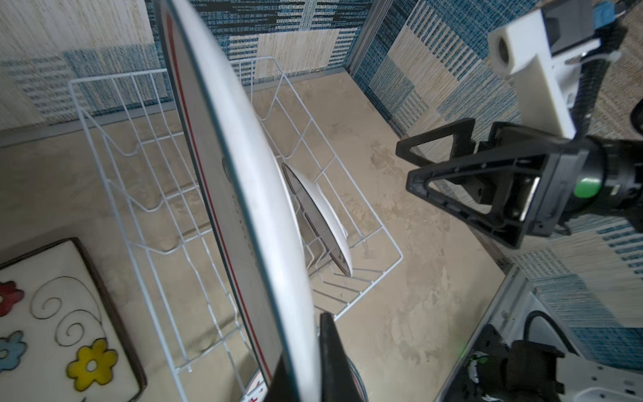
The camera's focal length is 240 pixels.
how much behind pixel 153,379 is pixel 373,120
(1) 248 millimeters
(2) 386 millimeters
2
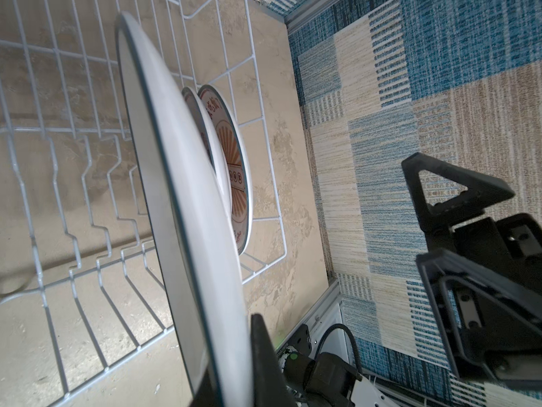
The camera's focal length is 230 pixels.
how much behind pixel 49,44 is pixel 381,162
(1) 205 millimeters
(2) 384 millimeters
2
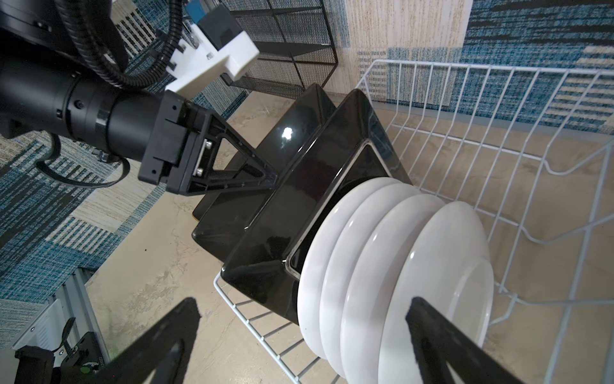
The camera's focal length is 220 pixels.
how much behind pixel 384,170 is pixel 150,49
(1) 165 millimeters
(2) 232 millimeters
(3) 460 millimeters
(4) 327 millimeters
4
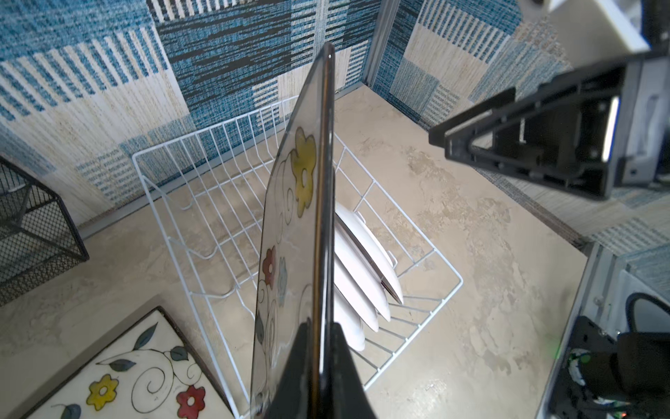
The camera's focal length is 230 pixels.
how much behind pixel 336,377 is pixel 45,141
(1) 270 millimeters
(2) 564 millimeters
(3) 390 millimeters
(4) 815 millimeters
1
